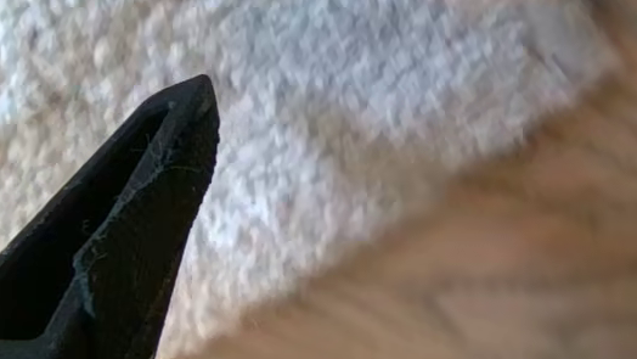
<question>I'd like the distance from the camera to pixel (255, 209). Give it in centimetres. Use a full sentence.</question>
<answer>Pixel (255, 209) appears at a camera distance of 18.5 centimetres.</answer>
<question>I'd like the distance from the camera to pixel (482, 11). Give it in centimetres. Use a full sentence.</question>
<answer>Pixel (482, 11) appears at a camera distance of 14.5 centimetres.</answer>
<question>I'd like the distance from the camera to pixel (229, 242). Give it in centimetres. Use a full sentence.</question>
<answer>Pixel (229, 242) appears at a camera distance of 19.5 centimetres.</answer>
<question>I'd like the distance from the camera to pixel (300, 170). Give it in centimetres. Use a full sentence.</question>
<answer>Pixel (300, 170) appears at a camera distance of 17.5 centimetres.</answer>
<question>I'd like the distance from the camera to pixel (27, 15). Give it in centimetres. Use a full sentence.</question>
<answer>Pixel (27, 15) appears at a camera distance of 13.4 centimetres.</answer>
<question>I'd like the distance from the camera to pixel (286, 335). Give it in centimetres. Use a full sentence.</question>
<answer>Pixel (286, 335) appears at a camera distance of 26.4 centimetres.</answer>
